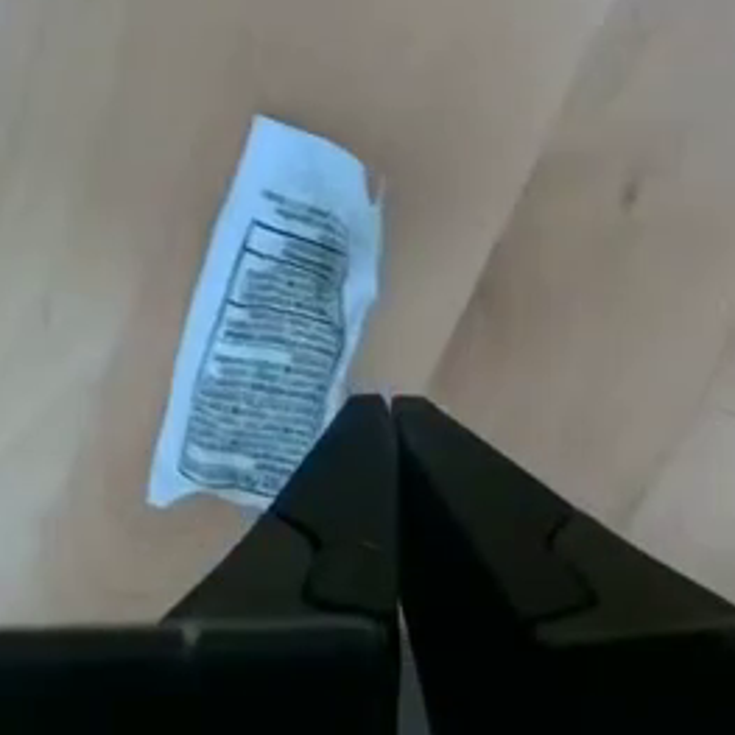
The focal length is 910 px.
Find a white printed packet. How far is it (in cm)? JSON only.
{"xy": [286, 283], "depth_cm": 12.6}
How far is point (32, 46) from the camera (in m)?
0.111
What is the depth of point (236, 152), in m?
0.120
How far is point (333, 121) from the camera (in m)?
0.120
